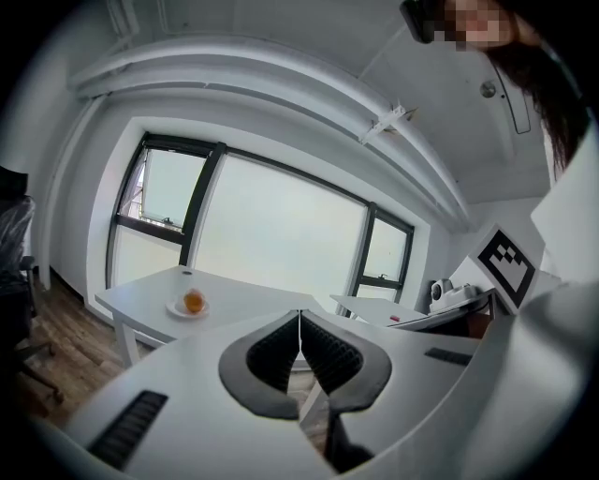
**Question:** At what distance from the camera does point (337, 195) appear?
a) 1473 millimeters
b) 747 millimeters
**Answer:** a

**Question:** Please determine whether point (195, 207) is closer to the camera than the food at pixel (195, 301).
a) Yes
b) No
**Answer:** b

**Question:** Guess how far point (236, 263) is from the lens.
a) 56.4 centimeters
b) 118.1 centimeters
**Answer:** b

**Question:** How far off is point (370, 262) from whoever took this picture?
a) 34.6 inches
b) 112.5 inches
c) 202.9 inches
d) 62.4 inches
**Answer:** d

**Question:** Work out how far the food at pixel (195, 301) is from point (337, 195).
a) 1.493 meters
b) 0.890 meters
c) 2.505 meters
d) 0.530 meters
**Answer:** a

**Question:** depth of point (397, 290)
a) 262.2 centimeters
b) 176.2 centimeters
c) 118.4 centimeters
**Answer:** b

